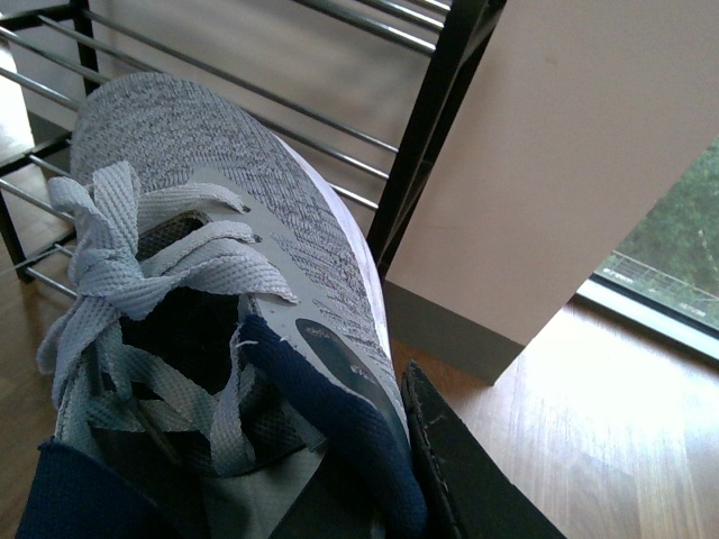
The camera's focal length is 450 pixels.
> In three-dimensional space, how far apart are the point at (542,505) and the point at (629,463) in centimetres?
23.0 cm.
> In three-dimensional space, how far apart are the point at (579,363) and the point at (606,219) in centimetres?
53.1 cm.
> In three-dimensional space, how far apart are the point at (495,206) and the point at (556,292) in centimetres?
15.0 cm.
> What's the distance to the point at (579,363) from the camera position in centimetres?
93.8 cm.
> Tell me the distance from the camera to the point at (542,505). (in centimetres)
66.0 cm.
